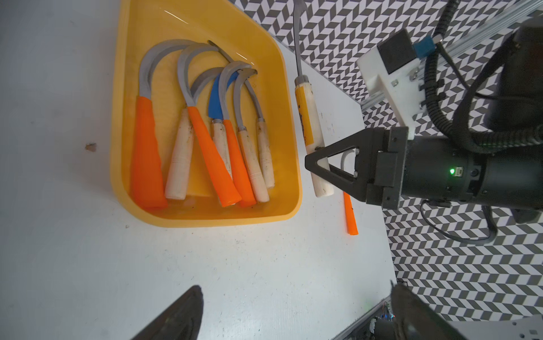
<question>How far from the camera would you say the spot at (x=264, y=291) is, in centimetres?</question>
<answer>32.5 cm</answer>
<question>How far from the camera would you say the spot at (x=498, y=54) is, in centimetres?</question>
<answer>12.7 cm</answer>
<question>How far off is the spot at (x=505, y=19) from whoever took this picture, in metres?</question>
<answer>0.547 m</answer>
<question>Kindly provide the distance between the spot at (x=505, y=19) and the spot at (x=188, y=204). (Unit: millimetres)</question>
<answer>945 mm</answer>
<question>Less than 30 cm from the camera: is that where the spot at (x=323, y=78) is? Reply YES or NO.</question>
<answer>NO</answer>
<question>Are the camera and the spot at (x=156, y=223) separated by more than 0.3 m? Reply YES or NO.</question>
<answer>NO</answer>
